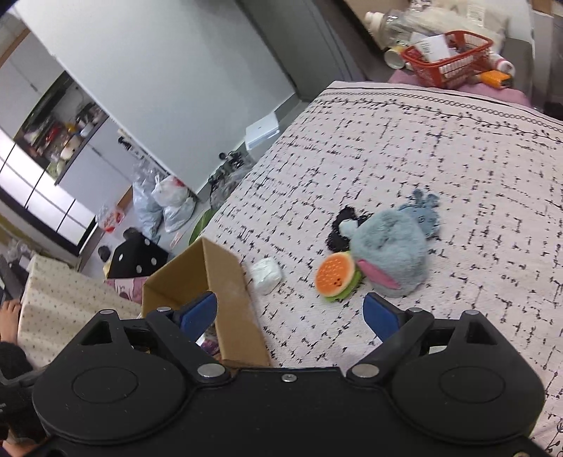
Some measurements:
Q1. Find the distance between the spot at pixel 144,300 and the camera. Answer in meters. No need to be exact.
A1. 0.4

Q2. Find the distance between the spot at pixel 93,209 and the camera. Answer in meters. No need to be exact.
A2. 2.0

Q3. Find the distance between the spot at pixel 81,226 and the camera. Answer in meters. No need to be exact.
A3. 2.3

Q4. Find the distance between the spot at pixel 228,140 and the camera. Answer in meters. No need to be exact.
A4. 1.4

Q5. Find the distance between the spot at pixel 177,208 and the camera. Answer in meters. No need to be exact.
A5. 1.4

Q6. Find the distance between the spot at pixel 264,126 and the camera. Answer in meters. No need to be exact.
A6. 1.3

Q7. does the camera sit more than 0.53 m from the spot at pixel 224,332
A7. no

